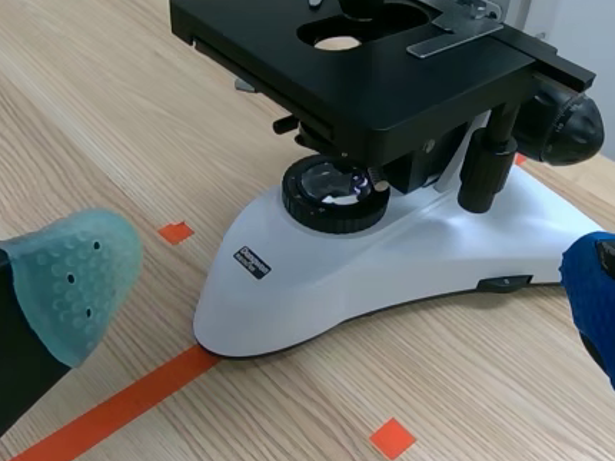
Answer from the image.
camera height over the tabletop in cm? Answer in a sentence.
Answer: The camera is 29.7 centimetres above the tabletop.
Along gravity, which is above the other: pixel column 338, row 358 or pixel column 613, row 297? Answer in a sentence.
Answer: Of pixel column 338, row 358 and pixel column 613, row 297, pixel column 613, row 297 is higher.
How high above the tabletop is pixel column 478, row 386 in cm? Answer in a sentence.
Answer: Relative to the tabletop, the height of pixel column 478, row 386 is 0.0 centimetres.
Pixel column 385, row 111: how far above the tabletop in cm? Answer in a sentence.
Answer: Measured up from the tabletop, pixel column 385, row 111 is at 18.6 centimetres.
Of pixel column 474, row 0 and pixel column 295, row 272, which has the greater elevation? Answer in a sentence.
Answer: The one that's higher is pixel column 474, row 0.
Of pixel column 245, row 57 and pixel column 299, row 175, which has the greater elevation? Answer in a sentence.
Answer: The one that's higher is pixel column 245, row 57.
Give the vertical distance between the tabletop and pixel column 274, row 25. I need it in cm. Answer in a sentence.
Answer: Relative to the tabletop, the height of pixel column 274, row 25 is 18.7 centimetres.
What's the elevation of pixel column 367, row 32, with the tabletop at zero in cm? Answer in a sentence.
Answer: Relative to the tabletop, the height of pixel column 367, row 32 is 18.1 centimetres.
